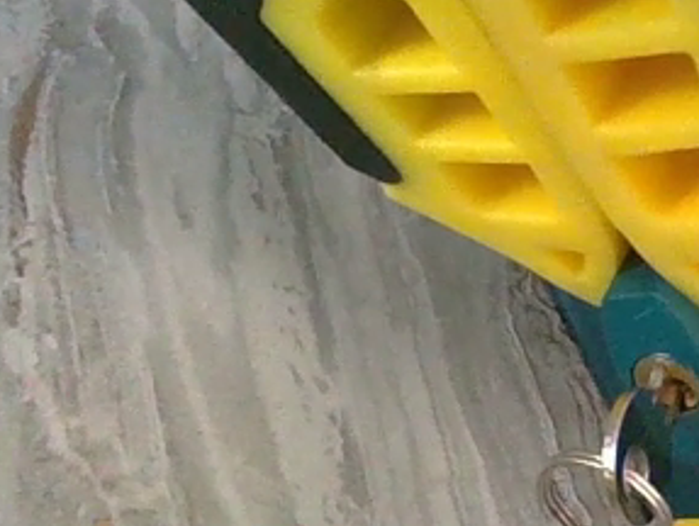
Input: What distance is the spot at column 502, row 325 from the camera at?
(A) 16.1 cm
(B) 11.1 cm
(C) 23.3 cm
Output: A
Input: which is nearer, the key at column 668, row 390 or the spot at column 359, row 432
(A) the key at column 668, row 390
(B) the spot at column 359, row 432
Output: A
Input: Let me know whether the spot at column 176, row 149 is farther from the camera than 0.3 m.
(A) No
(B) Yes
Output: A
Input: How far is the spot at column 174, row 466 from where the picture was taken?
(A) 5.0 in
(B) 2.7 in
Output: A
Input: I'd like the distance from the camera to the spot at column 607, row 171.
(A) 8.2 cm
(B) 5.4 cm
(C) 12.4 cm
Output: A
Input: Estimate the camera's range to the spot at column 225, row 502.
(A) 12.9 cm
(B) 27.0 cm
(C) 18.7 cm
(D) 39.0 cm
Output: A
